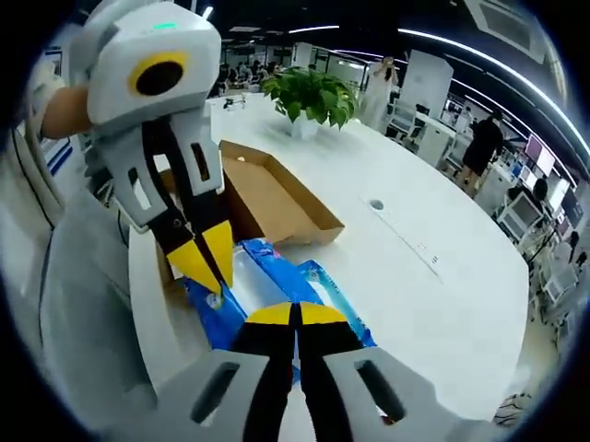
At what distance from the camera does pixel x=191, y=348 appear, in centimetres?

It's about 20.4 cm away.

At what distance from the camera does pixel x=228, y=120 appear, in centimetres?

It's about 88.8 cm away.

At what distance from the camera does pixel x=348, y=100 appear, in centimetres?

It's about 62.7 cm away.

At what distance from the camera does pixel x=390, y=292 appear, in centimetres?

It's about 30.6 cm away.

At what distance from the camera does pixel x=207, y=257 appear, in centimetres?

It's about 11.8 cm away.

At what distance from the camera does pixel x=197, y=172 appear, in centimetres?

It's about 11.1 cm away.

